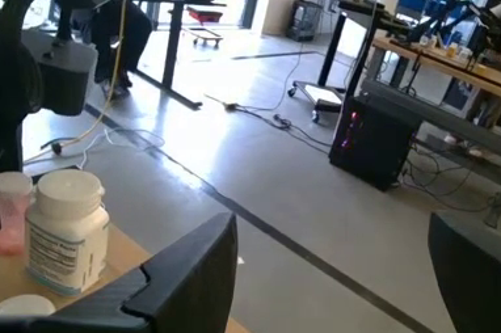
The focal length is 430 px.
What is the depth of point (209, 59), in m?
4.094
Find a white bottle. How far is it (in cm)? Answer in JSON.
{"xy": [68, 219], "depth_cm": 28.3}
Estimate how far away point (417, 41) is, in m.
2.988
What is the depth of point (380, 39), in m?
2.979
